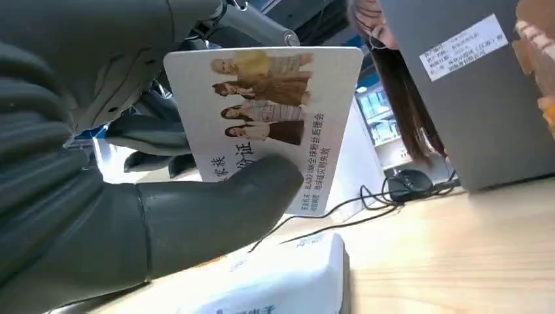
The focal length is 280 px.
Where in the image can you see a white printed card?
(275, 110)

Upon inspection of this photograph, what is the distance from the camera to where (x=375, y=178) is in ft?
1.631

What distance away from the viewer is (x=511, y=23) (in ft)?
0.761

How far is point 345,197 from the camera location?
1.370 ft

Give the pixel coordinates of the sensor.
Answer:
(275, 277)

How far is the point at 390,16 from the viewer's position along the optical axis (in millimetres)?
280

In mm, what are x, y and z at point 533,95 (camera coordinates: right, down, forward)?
(222, -56, 245)

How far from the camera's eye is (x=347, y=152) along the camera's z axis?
46.2 centimetres

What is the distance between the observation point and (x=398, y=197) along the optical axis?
38.1 centimetres

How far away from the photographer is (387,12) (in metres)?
0.280

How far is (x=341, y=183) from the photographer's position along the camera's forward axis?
0.423 m
